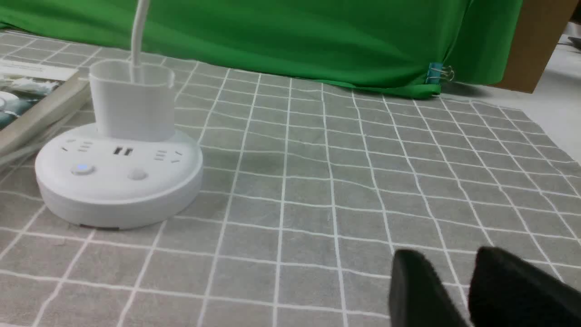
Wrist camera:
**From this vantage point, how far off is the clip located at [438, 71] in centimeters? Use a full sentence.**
Relative to the camera, the clip located at [438, 71] sits at a depth of 68.1 cm.

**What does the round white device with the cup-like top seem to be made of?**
Plastic

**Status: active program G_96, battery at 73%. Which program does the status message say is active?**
The active program is G_96.

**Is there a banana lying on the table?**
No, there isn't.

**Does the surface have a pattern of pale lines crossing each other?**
Yes, pale lines form a grid across the grey surface.

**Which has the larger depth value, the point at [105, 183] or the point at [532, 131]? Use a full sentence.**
Between the point at [105, 183] and the point at [532, 131], the one lying at greater depth is the point at [532, 131].

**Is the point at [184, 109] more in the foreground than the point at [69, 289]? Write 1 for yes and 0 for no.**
0

